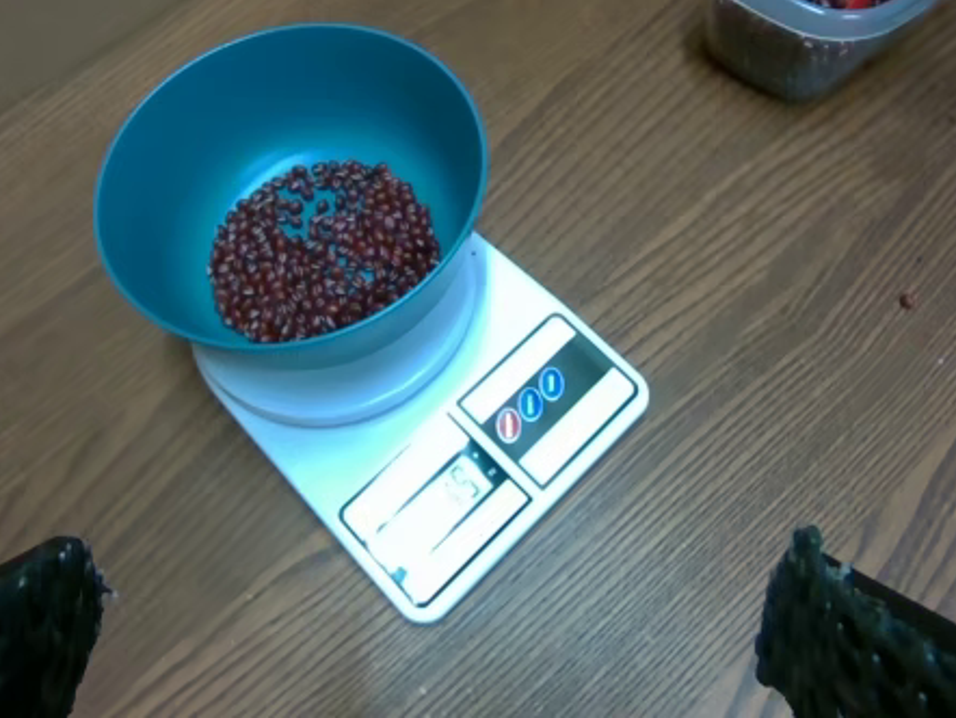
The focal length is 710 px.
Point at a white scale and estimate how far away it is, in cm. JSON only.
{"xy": [431, 440], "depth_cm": 32.1}
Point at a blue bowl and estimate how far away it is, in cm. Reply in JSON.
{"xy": [316, 91], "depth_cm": 35.4}
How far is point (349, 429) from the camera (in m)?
0.325
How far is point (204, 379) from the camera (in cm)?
34.2
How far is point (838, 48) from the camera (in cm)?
35.6
